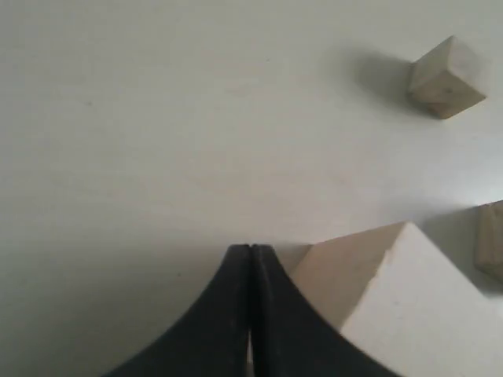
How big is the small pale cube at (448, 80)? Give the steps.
Actual size ≈ 5.2 cm
Endpoints: (428, 52), (468, 108)
Size in the image = sqrt((468 - 428)^2 + (108 - 52)^2) = 69 px
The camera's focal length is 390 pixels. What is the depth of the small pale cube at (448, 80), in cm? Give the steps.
Distance = focal length * actual size / size in the image = 390 * 5.2 / 69 = 29.4 cm
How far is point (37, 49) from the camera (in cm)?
21.2
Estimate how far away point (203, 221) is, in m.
0.213
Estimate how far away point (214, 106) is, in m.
0.240
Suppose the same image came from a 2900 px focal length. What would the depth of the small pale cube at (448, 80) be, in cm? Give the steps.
Distance = focal length * actual size / size in the image = 2900 * 5.2 / 69 = 218.6 cm
